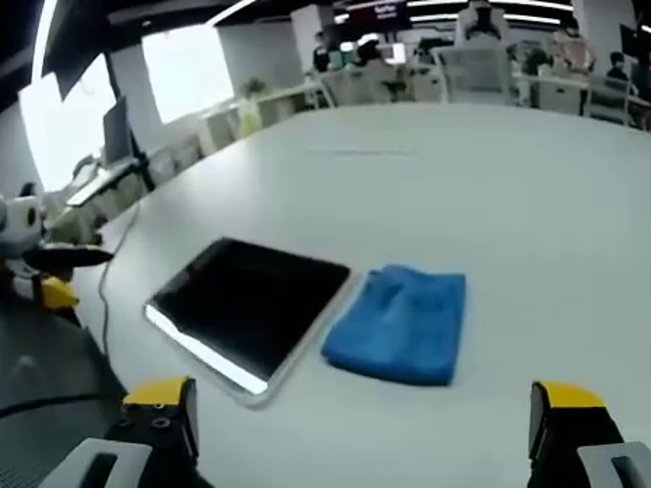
<question>What distance separates the point at x=378, y=30 from the camera? No need to be exact. Don't use digits.</question>
<answer>Two hundred thirty centimetres</answer>
<question>what's the real distance the point at x=251, y=88 to the point at x=430, y=72
No need to be exact. Don't use digits.</question>
<answer>Two hundred fifty-eight centimetres</answer>
<question>quick q: the point at x=206, y=73 farther from cam than the point at x=430, y=72?</question>
<answer>Yes</answer>
<question>Please determine whether the point at x=207, y=41 is closer to the camera than the point at x=590, y=283.</question>
<answer>No</answer>
<question>Any idea how far the point at x=487, y=147 is from the point at x=207, y=41? No need to be exact. Don't use digits.</question>
<answer>Five hundred sixty-nine centimetres</answer>
<question>Need depth of the point at x=251, y=88 from the camera. No need to be exact. Don't use digits.</question>
<answer>Three hundred seventy-seven centimetres</answer>
<question>How far into the scene is the point at x=487, y=147, counting from the camera? No need to be exact. Don't use digits.</question>
<answer>Fifty-one centimetres</answer>
